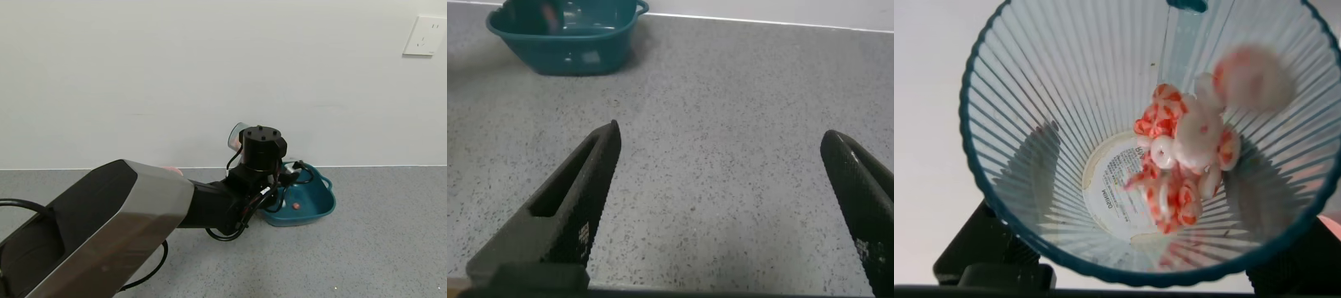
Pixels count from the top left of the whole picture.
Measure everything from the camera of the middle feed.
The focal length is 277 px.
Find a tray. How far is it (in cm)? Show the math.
Location: (567, 43)
Opposite edges: (495, 34), (630, 34)
Span in pixels = 630 - 495 = 135 px
True span ≈ 17.2 cm
Depth = focal length × true span / span in pixels = 277 × 17.2 / 135 = 35.3 cm
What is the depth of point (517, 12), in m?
0.434
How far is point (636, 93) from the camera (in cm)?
40.9
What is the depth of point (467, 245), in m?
0.246
